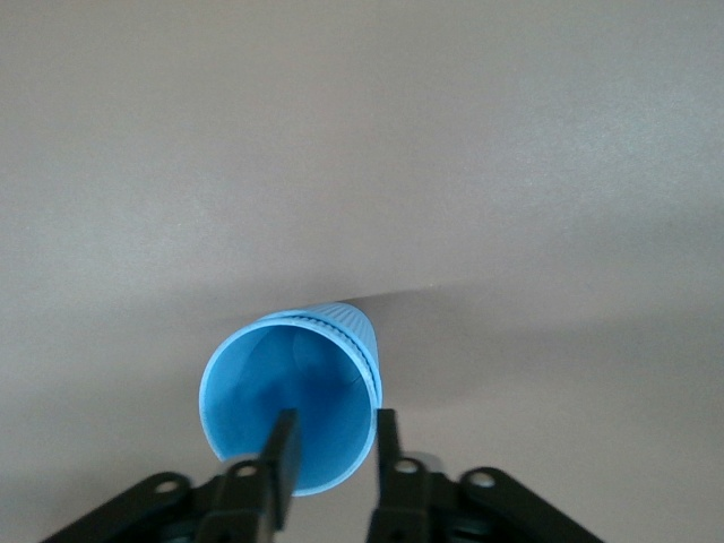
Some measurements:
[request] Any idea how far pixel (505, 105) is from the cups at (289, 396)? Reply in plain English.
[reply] Best guess: 230 millimeters.
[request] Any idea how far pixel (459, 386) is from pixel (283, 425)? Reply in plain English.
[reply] Best guess: 191 millimeters.
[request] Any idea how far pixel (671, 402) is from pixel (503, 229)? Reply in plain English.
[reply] Best guess: 162 millimeters.
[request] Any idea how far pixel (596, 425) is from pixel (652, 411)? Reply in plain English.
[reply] Best guess: 37 millimeters.
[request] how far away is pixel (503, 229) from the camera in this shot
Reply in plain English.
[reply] Its depth is about 293 millimeters.
